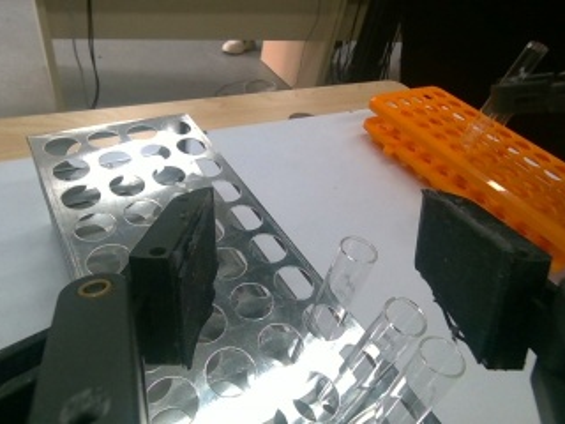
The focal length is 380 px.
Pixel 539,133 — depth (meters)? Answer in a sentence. The z-distance from the camera to pixel 539,133 is 1.045 meters.
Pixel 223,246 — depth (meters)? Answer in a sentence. The z-distance from the camera to pixel 223,246 is 0.188 meters.
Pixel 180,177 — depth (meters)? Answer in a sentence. The z-distance from the camera to pixel 180,177 is 0.220 meters.
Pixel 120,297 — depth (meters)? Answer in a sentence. The z-distance from the camera to pixel 120,297 is 0.065 meters.
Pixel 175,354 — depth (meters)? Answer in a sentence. The z-distance from the camera to pixel 175,354 is 0.075 meters.
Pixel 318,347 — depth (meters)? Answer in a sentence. The z-distance from the camera to pixel 318,347 is 0.159 meters.
